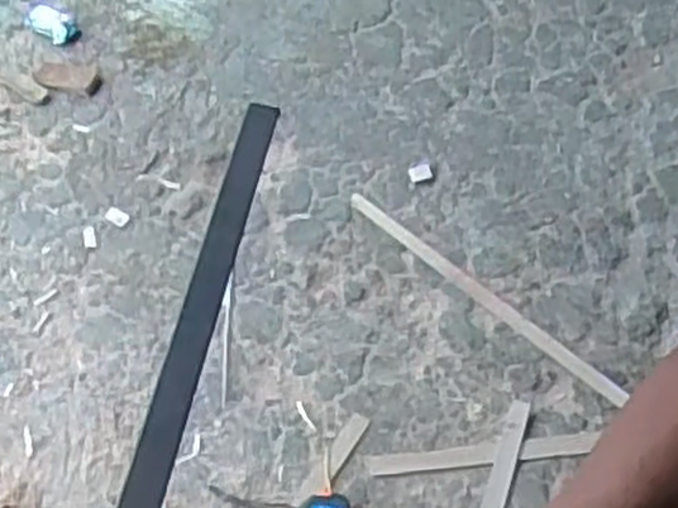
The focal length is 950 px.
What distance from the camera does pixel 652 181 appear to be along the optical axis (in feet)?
5.236

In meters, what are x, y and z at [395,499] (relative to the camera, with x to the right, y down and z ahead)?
(0.079, 0.342, 1.317)

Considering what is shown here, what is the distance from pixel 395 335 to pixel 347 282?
11.6cm

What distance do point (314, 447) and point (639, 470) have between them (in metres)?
0.940

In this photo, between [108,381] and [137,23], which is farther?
[137,23]

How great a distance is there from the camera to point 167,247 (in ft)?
4.934

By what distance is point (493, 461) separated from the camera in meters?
1.341

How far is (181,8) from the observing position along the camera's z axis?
1.754m

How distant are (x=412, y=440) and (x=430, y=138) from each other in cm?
54.1

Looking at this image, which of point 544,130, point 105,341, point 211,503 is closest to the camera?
point 211,503

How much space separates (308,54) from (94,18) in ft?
1.278

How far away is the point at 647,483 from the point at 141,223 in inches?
46.97

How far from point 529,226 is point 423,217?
6.84 inches

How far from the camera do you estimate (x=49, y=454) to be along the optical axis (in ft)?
4.402

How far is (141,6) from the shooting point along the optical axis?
175.7 cm

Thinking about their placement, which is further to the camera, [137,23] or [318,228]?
[137,23]

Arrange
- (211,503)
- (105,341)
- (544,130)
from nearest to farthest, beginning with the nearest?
(211,503) → (105,341) → (544,130)

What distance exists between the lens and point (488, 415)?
54.15 inches

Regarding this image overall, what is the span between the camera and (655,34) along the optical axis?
5.841ft

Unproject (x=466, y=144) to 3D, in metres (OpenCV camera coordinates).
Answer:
(0.220, -0.189, 1.629)

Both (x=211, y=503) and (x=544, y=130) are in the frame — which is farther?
(x=544, y=130)

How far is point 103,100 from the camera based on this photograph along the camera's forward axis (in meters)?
1.655

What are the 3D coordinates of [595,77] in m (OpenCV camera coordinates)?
(0.470, -0.323, 1.717)
